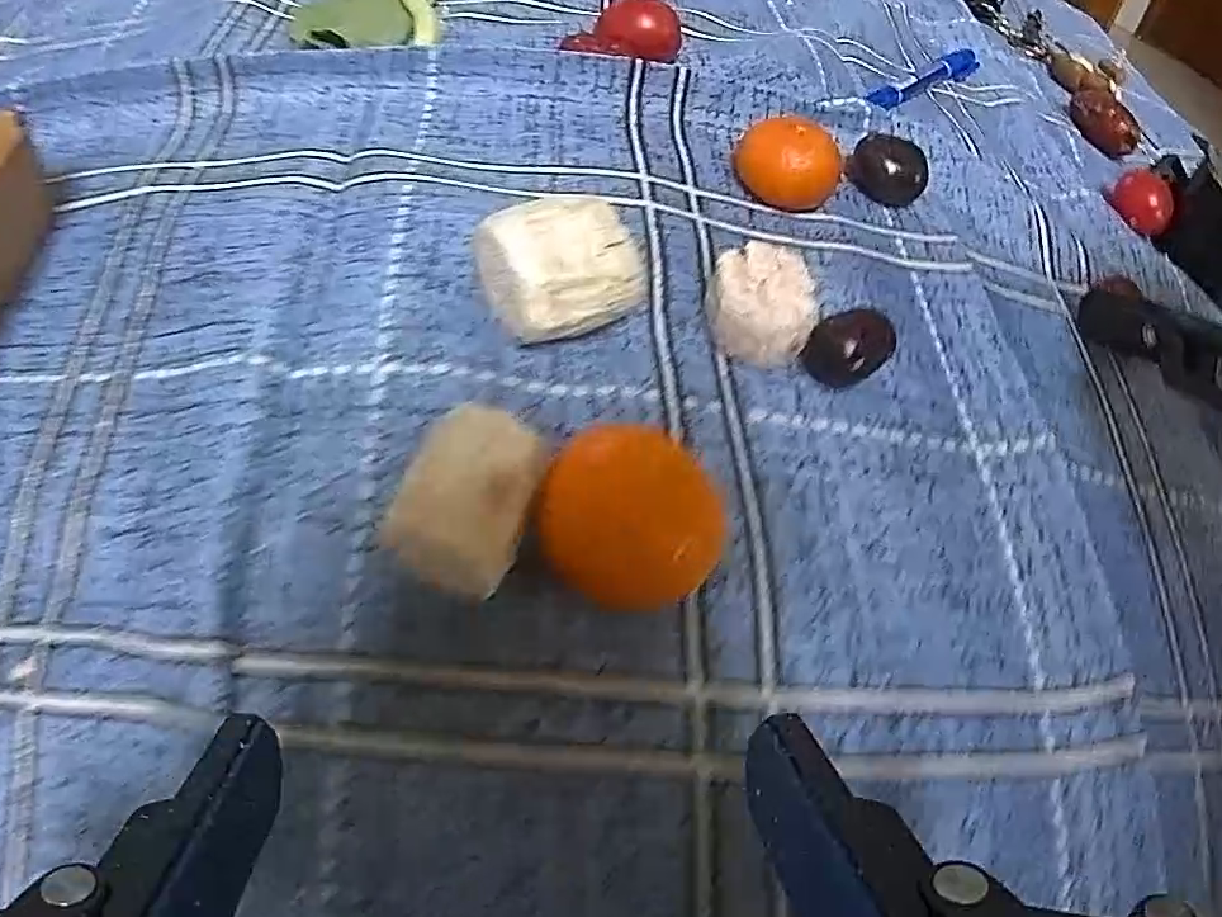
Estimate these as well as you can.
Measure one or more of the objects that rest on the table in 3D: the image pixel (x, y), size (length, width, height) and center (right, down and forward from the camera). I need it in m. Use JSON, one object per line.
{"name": "beige food chunk", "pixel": [455, 519], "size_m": [0.032, 0.024, 0.024], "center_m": [-0.027, 0.011, 0.147]}
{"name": "beige food chunk", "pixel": [550, 268], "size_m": [0.033, 0.029, 0.028], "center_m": [-0.012, -0.040, 0.179]}
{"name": "beige food chunk", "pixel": [763, 306], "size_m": [0.027, 0.027, 0.019], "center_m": [0.038, -0.038, 0.194]}

